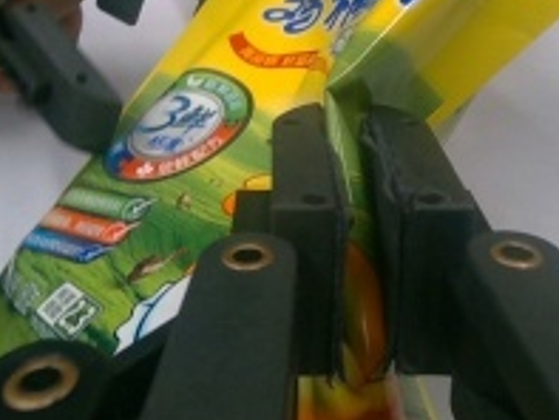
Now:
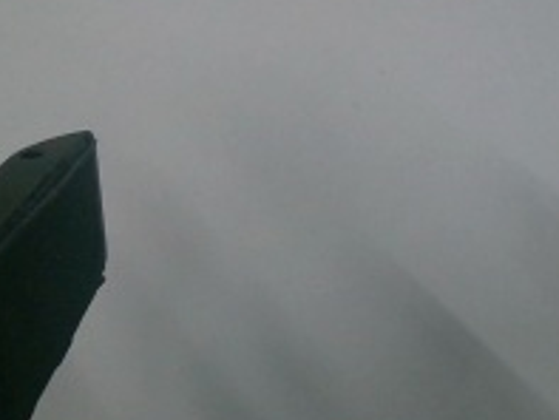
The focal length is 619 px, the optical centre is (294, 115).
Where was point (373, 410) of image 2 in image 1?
out of view
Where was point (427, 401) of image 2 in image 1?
out of view
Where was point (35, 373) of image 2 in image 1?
on the gripper
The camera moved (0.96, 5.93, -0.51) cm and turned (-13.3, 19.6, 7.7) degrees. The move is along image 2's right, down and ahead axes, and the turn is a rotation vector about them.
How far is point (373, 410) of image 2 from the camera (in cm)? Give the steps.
In image 1: out of view, so can't triangulate
Depth by eye ~ 11.5 cm
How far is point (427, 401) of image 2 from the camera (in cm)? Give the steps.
In image 1: out of view, so can't triangulate
Depth by eye ~ 11.6 cm
